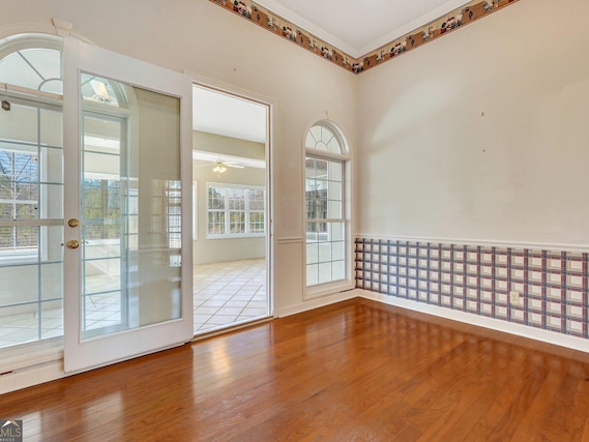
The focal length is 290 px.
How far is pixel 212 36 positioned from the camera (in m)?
2.62

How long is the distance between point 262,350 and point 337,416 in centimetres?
94

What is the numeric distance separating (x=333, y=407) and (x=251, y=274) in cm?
406

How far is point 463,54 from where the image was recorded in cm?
302

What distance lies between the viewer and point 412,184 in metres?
3.44

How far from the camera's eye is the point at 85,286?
203cm

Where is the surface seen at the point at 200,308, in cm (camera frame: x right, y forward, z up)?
(-112, 339, -104)

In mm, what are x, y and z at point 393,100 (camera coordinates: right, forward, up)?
(1226, 3591, 1485)

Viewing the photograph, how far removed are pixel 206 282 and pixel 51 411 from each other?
3.32 metres

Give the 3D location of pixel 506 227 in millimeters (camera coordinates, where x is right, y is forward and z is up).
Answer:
(2006, 2774, -59)

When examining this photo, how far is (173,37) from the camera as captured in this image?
94.3 inches

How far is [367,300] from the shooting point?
3802mm

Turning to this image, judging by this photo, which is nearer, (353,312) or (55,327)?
(55,327)

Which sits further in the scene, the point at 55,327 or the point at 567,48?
the point at 567,48

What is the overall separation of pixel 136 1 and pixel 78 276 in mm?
2111

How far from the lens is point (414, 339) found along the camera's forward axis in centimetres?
262

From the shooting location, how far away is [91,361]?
197 cm

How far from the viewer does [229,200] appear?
7.34 metres

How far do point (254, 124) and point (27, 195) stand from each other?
14.4 ft

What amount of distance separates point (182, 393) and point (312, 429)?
829mm

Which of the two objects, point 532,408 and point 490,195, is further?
point 490,195

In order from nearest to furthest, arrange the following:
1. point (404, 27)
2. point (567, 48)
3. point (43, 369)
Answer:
point (43, 369) < point (567, 48) < point (404, 27)

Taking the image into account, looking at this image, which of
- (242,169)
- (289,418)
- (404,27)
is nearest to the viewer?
(289,418)
